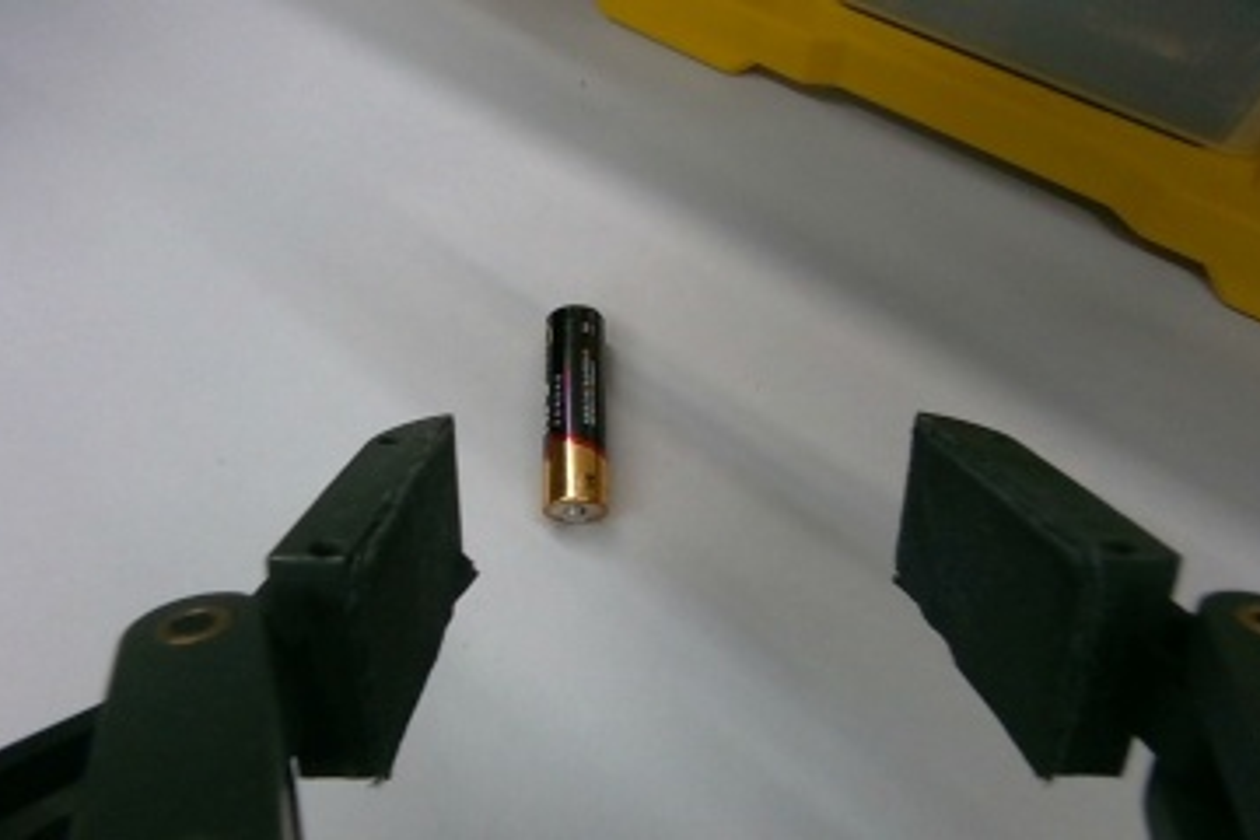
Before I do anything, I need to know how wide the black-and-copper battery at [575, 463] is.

0.5in

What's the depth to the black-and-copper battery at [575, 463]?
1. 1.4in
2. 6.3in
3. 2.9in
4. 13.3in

2

